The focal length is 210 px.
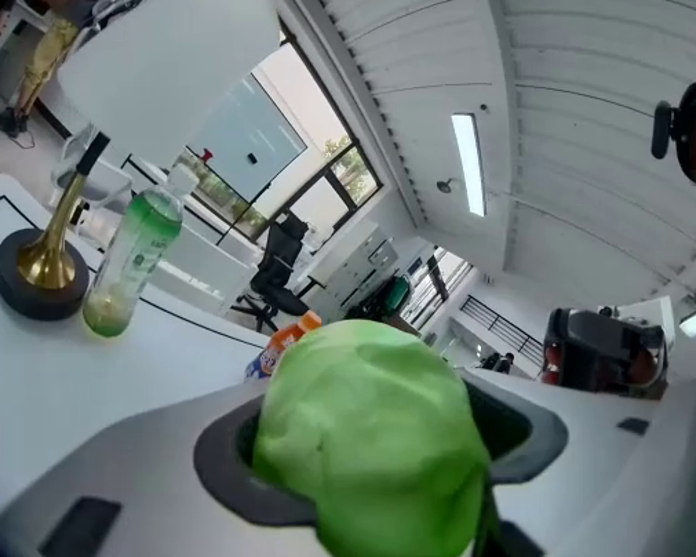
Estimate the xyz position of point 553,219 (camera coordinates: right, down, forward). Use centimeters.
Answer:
(214.3, -62.1, 152.7)

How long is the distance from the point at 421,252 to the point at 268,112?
13.510 feet

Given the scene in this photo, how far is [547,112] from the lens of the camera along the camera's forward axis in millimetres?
851

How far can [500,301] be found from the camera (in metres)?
4.48

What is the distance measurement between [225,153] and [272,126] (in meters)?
0.53

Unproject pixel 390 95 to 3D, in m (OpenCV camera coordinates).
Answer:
(0.444, -2.206, 1.975)

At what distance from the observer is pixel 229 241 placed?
2.47m

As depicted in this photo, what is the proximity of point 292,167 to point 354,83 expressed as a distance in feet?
4.50

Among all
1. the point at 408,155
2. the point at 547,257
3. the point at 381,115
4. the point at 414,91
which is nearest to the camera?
the point at 414,91

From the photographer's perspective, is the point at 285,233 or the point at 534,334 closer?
the point at 285,233

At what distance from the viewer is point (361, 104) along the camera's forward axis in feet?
7.27

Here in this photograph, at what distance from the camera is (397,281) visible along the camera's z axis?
156.04 inches

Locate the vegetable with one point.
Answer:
(368, 451)

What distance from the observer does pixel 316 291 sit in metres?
3.15

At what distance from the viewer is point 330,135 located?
8.846 ft

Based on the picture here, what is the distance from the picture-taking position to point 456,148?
192.3cm

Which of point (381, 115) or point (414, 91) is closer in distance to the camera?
point (414, 91)

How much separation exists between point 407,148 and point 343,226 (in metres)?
1.62
